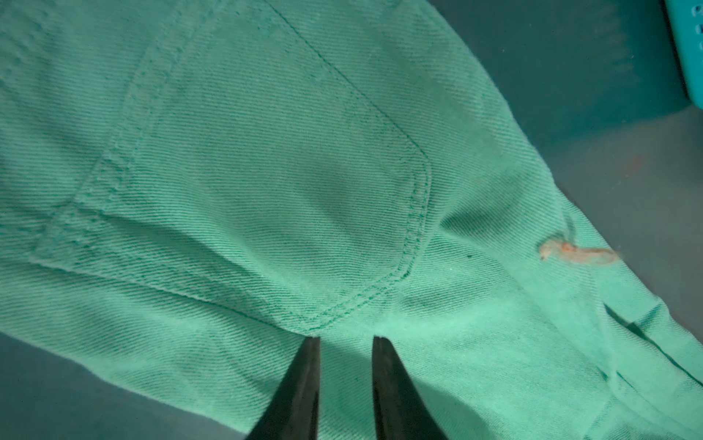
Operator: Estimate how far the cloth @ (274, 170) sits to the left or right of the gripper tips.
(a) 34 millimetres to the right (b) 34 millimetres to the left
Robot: (b) 34 millimetres to the left
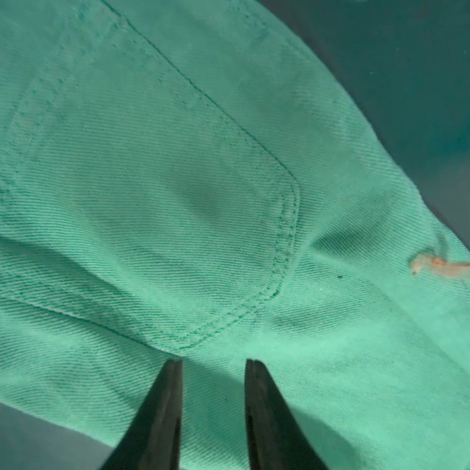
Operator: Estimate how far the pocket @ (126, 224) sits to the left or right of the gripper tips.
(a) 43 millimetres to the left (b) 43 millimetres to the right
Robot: (a) 43 millimetres to the left
